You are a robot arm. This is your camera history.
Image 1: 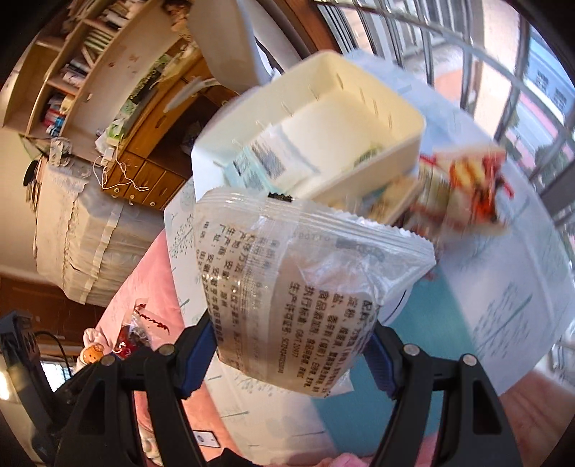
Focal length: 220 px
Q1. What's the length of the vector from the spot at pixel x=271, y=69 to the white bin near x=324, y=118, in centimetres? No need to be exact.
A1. 37

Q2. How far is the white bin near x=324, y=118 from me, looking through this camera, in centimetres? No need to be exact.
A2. 33

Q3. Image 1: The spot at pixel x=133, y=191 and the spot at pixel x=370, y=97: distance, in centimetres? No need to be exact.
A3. 139

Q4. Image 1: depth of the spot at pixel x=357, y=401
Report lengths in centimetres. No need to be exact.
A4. 23

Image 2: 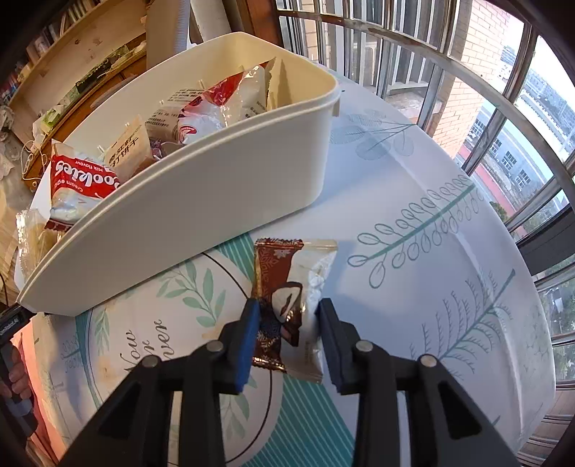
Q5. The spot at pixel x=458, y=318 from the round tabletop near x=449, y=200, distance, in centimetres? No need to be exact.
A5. 10

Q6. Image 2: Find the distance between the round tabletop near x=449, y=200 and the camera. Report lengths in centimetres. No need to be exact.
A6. 15

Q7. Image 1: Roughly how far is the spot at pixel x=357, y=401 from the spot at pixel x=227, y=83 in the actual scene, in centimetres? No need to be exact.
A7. 108

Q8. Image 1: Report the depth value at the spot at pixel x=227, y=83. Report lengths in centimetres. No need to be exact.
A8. 71

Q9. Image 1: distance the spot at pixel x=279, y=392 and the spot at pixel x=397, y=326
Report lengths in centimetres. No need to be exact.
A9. 20

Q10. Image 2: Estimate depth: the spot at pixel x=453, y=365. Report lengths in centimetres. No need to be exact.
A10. 10

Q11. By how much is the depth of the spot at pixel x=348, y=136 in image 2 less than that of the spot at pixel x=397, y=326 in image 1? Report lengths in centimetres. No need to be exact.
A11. 5

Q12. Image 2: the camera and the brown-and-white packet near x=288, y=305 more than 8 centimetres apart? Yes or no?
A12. Yes.

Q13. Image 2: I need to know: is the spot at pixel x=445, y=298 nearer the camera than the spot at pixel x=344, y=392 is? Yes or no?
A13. No.

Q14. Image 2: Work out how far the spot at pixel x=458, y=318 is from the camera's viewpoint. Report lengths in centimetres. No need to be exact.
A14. 11

